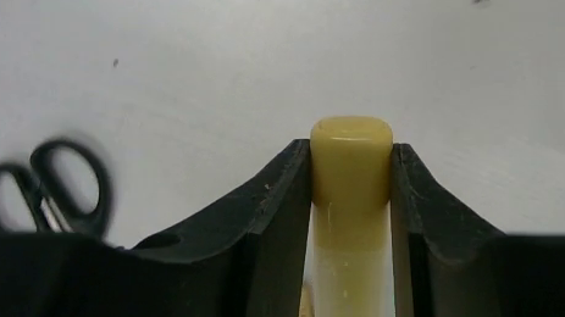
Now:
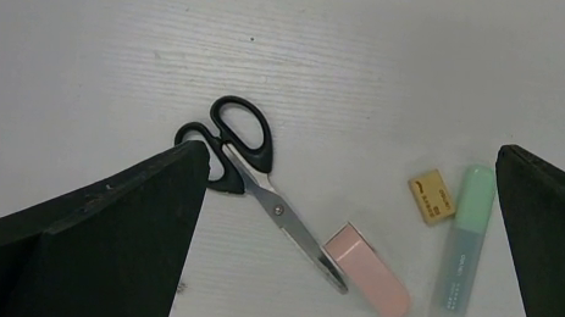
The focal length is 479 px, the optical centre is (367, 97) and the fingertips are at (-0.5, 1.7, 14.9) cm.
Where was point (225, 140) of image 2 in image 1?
[43, 195]
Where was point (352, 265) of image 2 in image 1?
out of view
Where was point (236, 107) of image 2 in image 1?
[74, 155]
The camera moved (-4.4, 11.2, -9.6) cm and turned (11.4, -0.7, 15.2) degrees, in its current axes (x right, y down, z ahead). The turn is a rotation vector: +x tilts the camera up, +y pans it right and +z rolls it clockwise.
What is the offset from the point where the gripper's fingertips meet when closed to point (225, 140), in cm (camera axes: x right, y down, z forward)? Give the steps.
In image 1: (43, 195)
Lens distortion: small
Without the rotation = (43, 195) rotated by (-11.4, 0.7, -15.2) degrees = (78, 387)
Disparity in y = 387 - 140 = 247 px
Pixels from centre = 387 - 97 = 290 px
Depth = (focal length * move down - pixels from centre * move ahead) / disparity = (479 * 11.2 - 290 * (-9.6)) / 247 = (5364.8 - (-2784)) / 247 = 8148.8 / 247 = 33.0 cm
Right of the camera = (x - centre x) * depth / focal length = (225 - 367) * 33.0 / 479 = -9.8 cm
Down from the camera = (y - centre y) * depth / focal length = (140 - 97) * 33.0 / 479 = 3.0 cm
From the fingertips = (right, down, depth) - fingertips = (-9.8, 3.0, 33.0) - (-0.5, 1.7, 14.9) = (-9.3, 1.3, 18.1) cm
Is that point where the fingertips would close? no
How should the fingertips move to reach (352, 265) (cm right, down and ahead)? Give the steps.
In image 1: out of view, so can't triangulate
Depth ≈ 29.4 cm
Right of the camera = (x - centre x) * depth / focal length = (352 - 367) * 29.4 / 479 = -0.9 cm
Down from the camera = (y - centre y) * depth / focal length = (265 - 97) * 29.4 / 479 = 10.3 cm
From the fingertips = (right, down, depth) - fingertips = (-0.9, 10.3, 29.4) - (-0.5, 1.7, 14.9) = (-0.4, 8.6, 14.5) cm
Is that point where the fingertips would close? no
